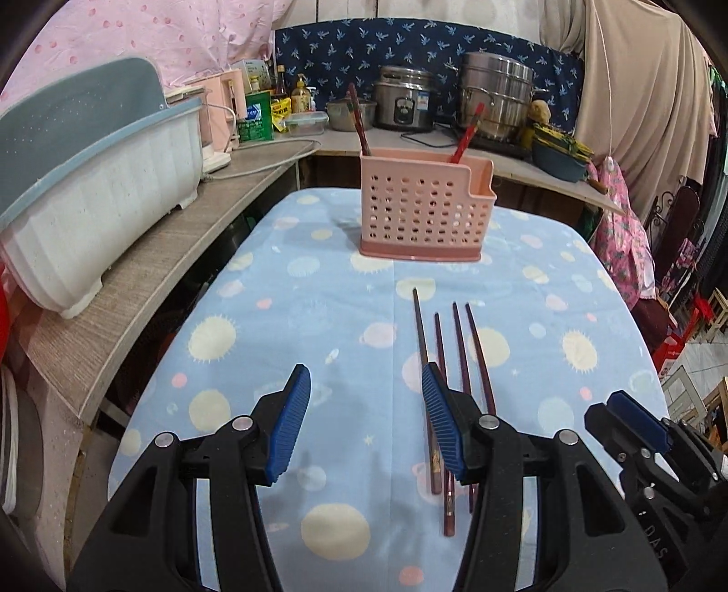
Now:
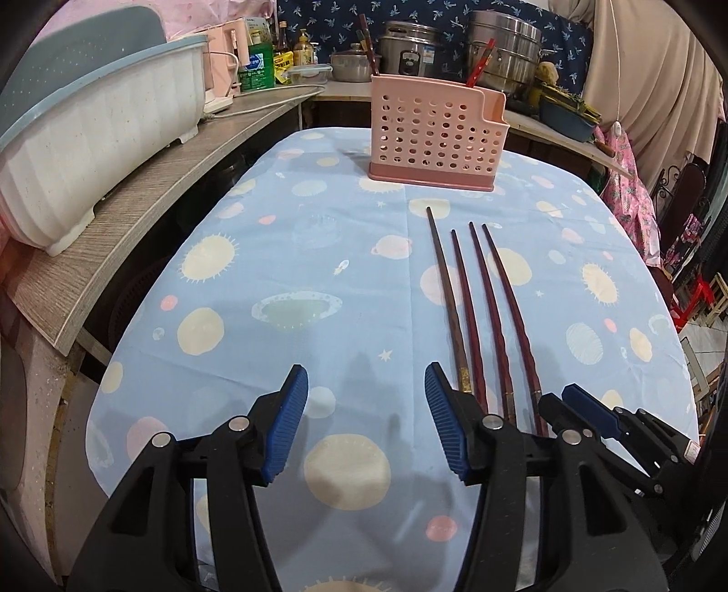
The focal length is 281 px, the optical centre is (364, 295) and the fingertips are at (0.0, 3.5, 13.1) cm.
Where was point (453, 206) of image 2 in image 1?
[439, 286]
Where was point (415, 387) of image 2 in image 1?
[392, 469]
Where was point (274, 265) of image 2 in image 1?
[272, 351]
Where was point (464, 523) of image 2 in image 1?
[430, 572]
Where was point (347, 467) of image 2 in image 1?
[336, 527]
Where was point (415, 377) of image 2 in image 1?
[393, 458]
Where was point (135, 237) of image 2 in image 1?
[144, 318]
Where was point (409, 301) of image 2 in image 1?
[391, 390]
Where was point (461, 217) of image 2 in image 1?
[445, 297]
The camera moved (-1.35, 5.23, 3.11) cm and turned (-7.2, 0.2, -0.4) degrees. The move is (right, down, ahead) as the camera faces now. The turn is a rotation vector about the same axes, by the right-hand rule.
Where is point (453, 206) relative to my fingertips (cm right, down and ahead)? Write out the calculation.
In image 1: (439, 286)
Lens distortion: too large to triangulate
Estimated depth ≈ 32.2 cm
Right of the camera ≈ 11.0 cm
Down from the camera ≈ -10.9 cm
From the fingertips = (right, down, depth) - fingertips = (11.0, -10.9, 32.2) - (0.0, 3.5, 13.1) = (11.0, -14.4, 19.1) cm
Is that point where the fingertips would close? no
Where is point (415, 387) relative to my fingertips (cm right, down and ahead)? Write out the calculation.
In image 1: (392, 469)
Lens distortion: too large to triangulate
Estimated depth ≈ 18.6 cm
Right of the camera ≈ 3.5 cm
Down from the camera ≈ 6.4 cm
From the fingertips = (right, down, depth) - fingertips = (3.5, 6.4, 18.6) - (0.0, 3.5, 13.1) = (3.5, 2.9, 5.5) cm
Is that point where the fingertips would close? no
